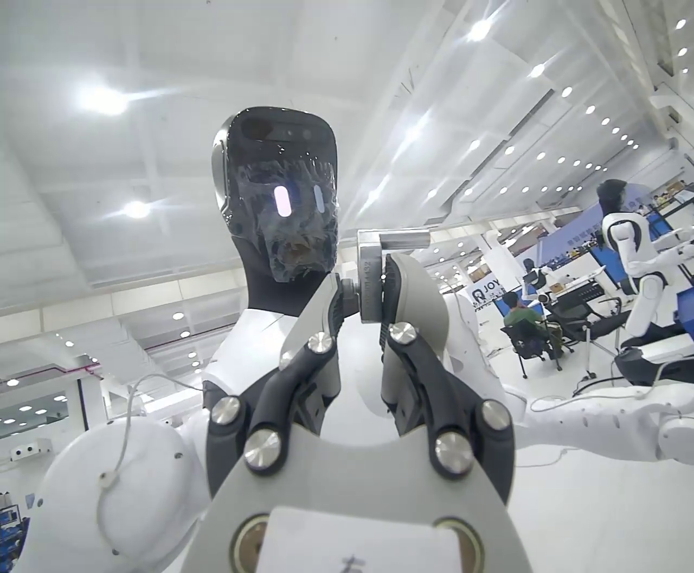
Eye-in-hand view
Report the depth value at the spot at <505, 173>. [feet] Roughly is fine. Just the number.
20

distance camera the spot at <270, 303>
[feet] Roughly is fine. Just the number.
1

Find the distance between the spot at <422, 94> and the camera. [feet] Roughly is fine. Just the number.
13

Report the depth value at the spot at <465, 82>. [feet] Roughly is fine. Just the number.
13

